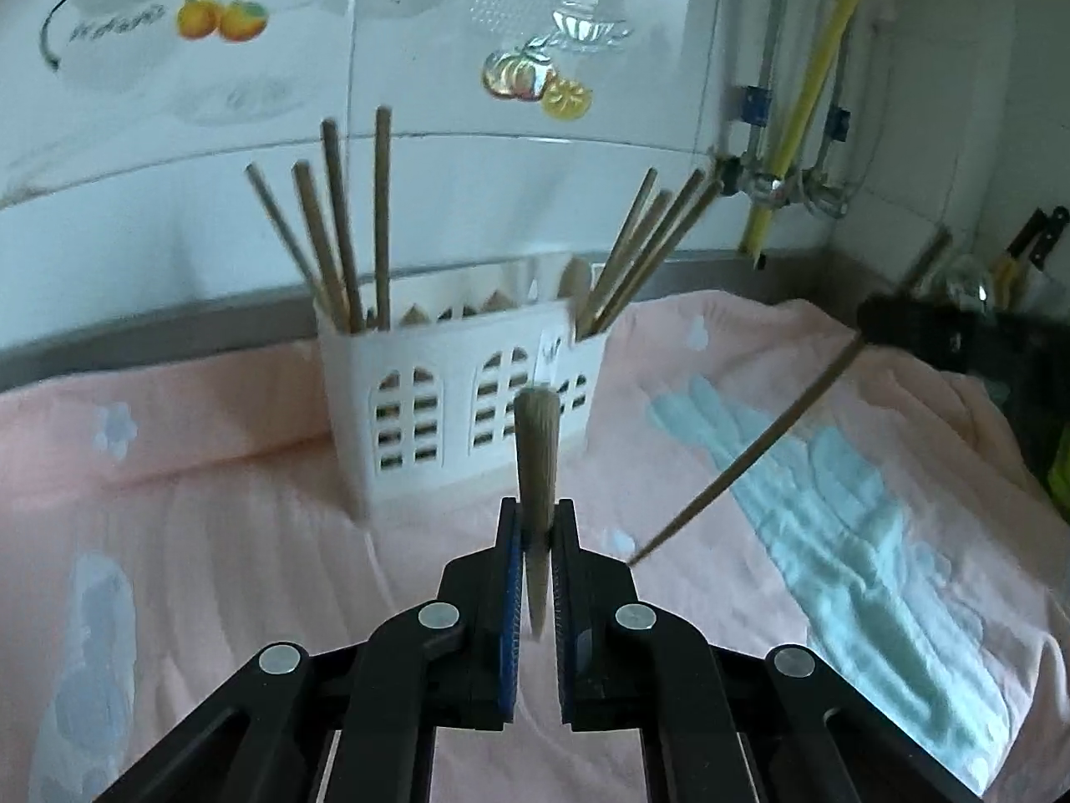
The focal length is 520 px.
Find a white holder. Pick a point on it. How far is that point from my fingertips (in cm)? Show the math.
Where the fingertips would meet: pixel (536, 519), depth ~ 13.1 cm
White holder: pixel (418, 397), depth ~ 28.4 cm
Forward = object depth - fingertip depth = 28.4 - 13.1 = 15.3 cm
Right of the fingertips ~ -6.6 cm
Down from the fingertips ~ -2.8 cm
Straight-line distance = sqrt(forward**2 + right**2 + down**2) = sqrt(15.3**2 + (-6.6)**2 + (-2.8)**2) = 16.9 cm
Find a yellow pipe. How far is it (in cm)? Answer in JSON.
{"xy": [804, 103], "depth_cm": 44.9}
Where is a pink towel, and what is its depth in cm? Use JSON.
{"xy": [149, 525], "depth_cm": 27.6}
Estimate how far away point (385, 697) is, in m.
0.06
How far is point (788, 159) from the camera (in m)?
0.50
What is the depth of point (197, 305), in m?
0.32
